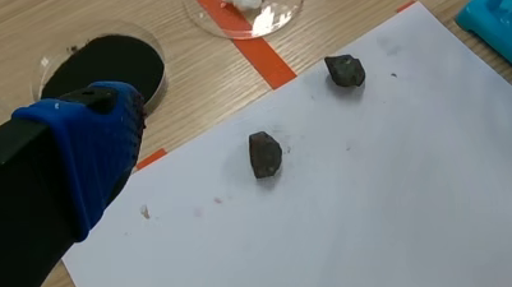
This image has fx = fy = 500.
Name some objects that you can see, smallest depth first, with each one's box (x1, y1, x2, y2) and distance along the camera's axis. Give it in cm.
1. dark gray rock: [249, 131, 282, 179], 29.6 cm
2. dark gray rock: [324, 55, 365, 87], 33.0 cm
3. black powder dish: [40, 33, 165, 112], 34.8 cm
4. clear petri dish: [31, 20, 167, 114], 35.1 cm

